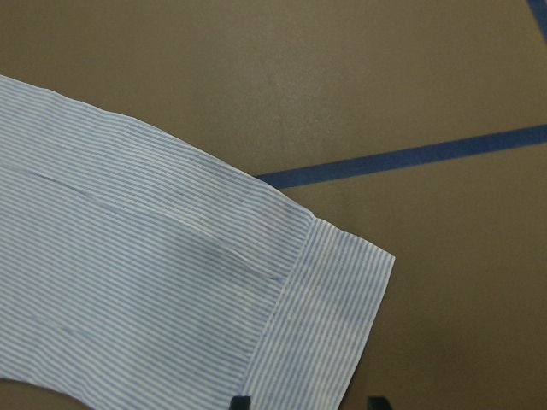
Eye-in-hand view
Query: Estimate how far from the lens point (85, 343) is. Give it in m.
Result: ~0.193 meters
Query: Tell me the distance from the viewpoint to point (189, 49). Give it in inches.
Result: ~9.6 inches
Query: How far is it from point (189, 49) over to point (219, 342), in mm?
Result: ~173 millimeters
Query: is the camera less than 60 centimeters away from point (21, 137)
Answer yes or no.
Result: Yes
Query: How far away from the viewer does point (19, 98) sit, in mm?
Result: ~247 millimeters
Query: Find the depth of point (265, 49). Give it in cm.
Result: ~23.9 centimeters
